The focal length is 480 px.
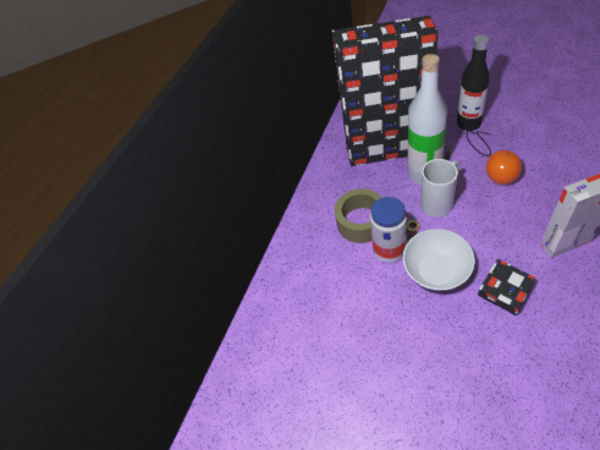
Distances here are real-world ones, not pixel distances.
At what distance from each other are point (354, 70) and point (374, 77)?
0.044 m

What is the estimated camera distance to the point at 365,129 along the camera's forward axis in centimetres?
102.1

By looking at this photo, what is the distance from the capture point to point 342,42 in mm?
869

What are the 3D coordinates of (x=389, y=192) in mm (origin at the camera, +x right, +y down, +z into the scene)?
(197, -71, 1050)

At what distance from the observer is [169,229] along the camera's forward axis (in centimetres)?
106.0

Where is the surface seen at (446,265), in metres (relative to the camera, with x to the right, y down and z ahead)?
(0.286, 0.080, 0.916)

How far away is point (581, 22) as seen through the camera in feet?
4.254

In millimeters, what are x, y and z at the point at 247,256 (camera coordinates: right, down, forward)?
(-147, 90, 1436)

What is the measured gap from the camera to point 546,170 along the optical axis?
101.2 centimetres

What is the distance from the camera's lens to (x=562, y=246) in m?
0.863

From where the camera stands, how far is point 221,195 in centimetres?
122.9

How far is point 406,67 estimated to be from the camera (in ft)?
2.964

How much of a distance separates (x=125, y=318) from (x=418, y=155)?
2.167ft

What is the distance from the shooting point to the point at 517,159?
964mm

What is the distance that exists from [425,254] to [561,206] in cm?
26.9

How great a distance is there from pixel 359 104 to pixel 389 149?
0.155m

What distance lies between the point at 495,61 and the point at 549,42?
18.0 centimetres

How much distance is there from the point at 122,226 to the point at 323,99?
3.343 feet
